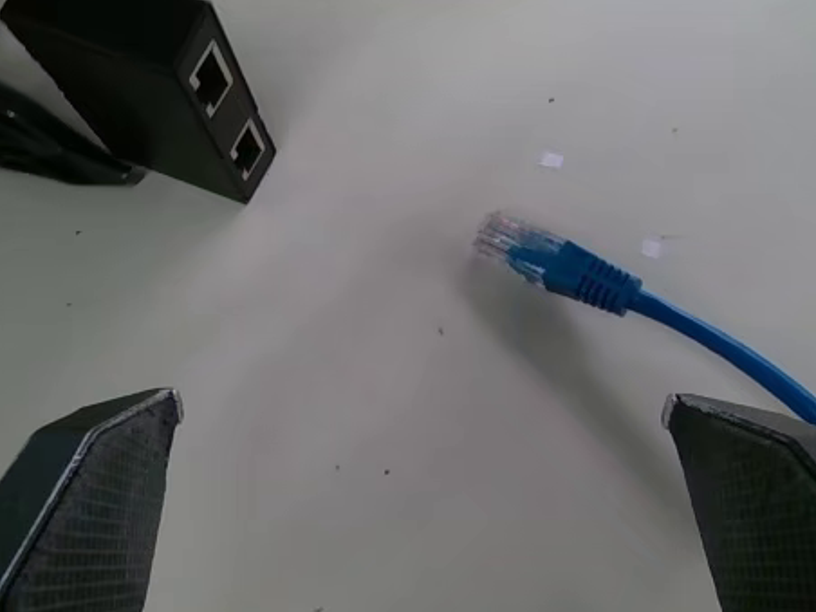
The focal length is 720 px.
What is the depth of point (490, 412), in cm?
16.0
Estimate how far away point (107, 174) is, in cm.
19.0
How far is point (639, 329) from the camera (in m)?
0.160
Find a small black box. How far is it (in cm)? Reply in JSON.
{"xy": [136, 51], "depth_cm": 14.7}
